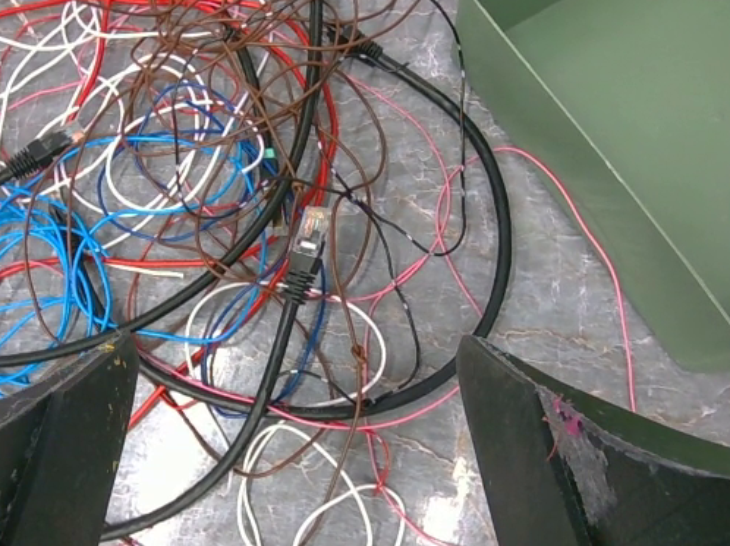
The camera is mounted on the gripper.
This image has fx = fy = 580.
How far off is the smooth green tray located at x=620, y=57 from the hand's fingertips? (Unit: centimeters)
Approximately 25.0 cm

